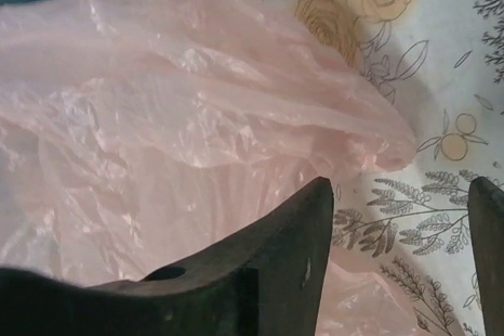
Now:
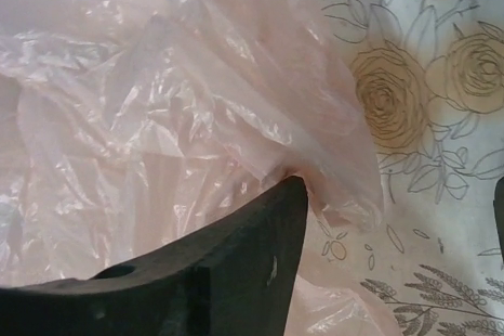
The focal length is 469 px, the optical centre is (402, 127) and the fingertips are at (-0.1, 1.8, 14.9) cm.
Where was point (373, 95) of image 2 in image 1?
[315, 35]
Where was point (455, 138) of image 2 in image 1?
[378, 49]
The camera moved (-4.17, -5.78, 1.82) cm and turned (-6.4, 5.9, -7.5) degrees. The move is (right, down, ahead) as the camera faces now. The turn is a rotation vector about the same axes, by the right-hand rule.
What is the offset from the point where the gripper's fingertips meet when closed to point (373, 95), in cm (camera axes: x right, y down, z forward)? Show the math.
In image 1: (315, 35)
Lens distortion: small
Corrected for the turn = (315, 35) rotated by (6.4, -5.9, 7.5) degrees = (278, -38)
Disparity in y = -38 - 95 = -133 px
Pixels from centre = -38 - 127 = -165 px
Depth = (focal length · move down - pixels from centre · move ahead) / disparity = (469 · (-5.78) - (-165) · 1.82) / (-133) = (-2710.82 - (-300.3)) / (-133) = -2410.52 / (-133) = 18.1 cm
Right of the camera = (x - centre x) · depth / focal length = (373 - 402) · 18.1 / 469 = -1.1 cm
Down from the camera = (y - centre y) · depth / focal length = (95 - 127) · 18.1 / 469 = -1.2 cm
From the fingertips = (right, down, depth) - fingertips = (-1.1, -1.2, 18.1) - (-0.1, 1.8, 14.9) = (-1.0, -3.0, 3.2) cm
Between the fingers? no
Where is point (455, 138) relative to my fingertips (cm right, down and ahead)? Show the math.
In image 1: (378, 49)
Lens distortion: small
Corrected for the turn = (378, 49) rotated by (6.4, -5.9, 7.5) degrees = (342, -13)
Disparity in y = -13 - 138 = -151 px
Pixels from centre = -13 - 127 = -140 px
Depth = (focal length · move down - pixels from centre · move ahead) / disparity = (469 · (-5.78) - (-140) · 1.82) / (-151) = (-2710.82 - (-254.8)) / (-151) = -2456.02 / (-151) = 16.3 cm
Right of the camera = (x - centre x) · depth / focal length = (455 - 402) · 16.3 / 469 = 1.8 cm
Down from the camera = (y - centre y) · depth / focal length = (138 - 127) · 16.3 / 469 = 0.4 cm
From the fingertips = (right, down, depth) - fingertips = (1.8, 0.4, 16.3) - (-0.1, 1.8, 14.9) = (1.9, -1.4, 1.4) cm
Between the fingers? no
